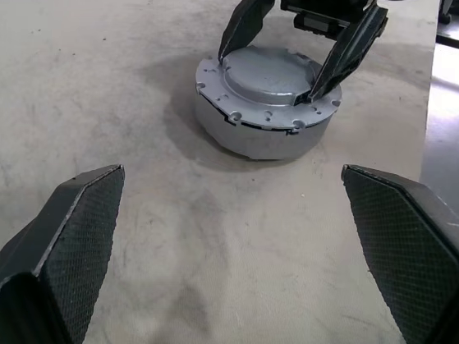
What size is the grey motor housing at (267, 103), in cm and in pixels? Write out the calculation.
Physical size ≈ 8.8 cm
Edge pixels: (195, 103), (340, 103)
Apparent size = 340 - 195 = 145 px
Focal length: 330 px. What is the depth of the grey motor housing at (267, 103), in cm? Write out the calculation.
Depth = focal length · physical size / apparent size = 330 · 8.8 / 145 = 20.0 cm
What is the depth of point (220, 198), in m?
0.187
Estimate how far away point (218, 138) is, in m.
0.198
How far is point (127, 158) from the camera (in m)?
0.200
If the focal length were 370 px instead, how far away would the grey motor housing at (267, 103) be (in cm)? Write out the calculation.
Depth = focal length · physical size / apparent size = 370 · 8.8 / 145 = 22.5 cm
